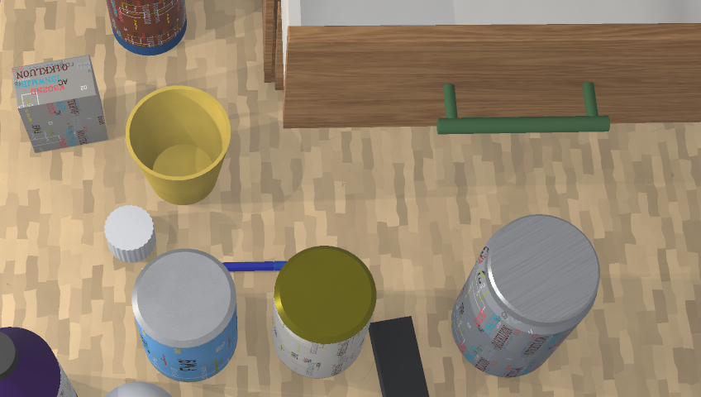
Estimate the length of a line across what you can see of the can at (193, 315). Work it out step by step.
Physical size ≈ 7.1 cm
Opposite edges: (135, 315), (236, 315)
Apparent size = 236 − 135 = 101 px
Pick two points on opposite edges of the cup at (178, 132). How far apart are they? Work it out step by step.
Physical size ≈ 9.0 cm
Opposite edges: (152, 92), (213, 187)
Apparent size = √((213 − 152)² + (187 − 92)²) = 113 px
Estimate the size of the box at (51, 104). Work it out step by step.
Physical size ≈ 6.2 cm
Opposite edges: (19, 111), (99, 96)
Apparent size = √((99 − 19)² + (111 − 96)²) = 81 px
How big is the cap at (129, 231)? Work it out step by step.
Physical size ≈ 4.4 cm
Opposite edges: (122, 207), (138, 260)
Apparent size = √((138 − 122)² + (260 − 207)²) = 55 px
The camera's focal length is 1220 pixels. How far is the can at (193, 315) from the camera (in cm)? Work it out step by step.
Distance = focal length × physical size ÷ apparent size = 1220 × 7.1 ÷ 101 = 85.8 cm
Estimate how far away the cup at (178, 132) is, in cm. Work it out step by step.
Distance = focal length × physical size ÷ apparent size = 1220 × 9.0 ÷ 113 = 97.2 cm
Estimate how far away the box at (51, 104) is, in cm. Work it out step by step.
Distance = focal length × physical size ÷ apparent size = 1220 × 6.2 ÷ 81 = 93.4 cm
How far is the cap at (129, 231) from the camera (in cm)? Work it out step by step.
Distance = focal length × physical size ÷ apparent size = 1220 × 4.4 ÷ 55 = 97.6 cm
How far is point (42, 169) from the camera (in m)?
1.008
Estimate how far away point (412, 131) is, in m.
1.047
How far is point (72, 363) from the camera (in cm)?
94.9
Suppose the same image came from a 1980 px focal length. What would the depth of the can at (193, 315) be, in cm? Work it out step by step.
Distance = focal length × physical size ÷ apparent size = 1980 × 7.1 ÷ 101 = 139.2 cm
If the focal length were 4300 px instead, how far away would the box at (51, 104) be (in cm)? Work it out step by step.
Distance = focal length × physical size ÷ apparent size = 4300 × 6.2 ÷ 81 = 329.1 cm
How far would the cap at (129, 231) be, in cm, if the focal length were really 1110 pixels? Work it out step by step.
Distance = focal length × physical size ÷ apparent size = 1110 × 4.4 ÷ 55 = 88.8 cm
